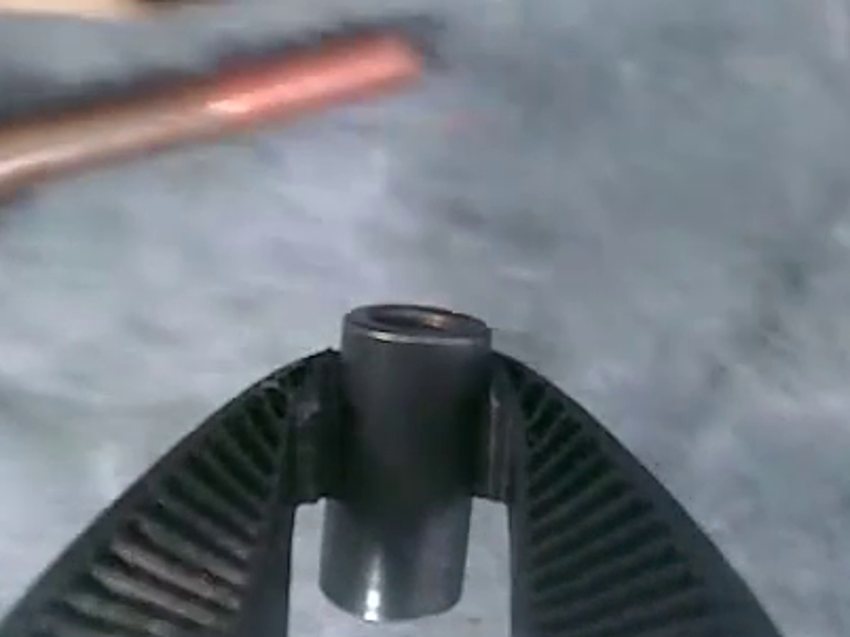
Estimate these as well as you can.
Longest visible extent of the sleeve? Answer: 39 millimetres
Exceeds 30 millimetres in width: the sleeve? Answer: no
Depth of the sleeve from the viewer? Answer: 116 millimetres
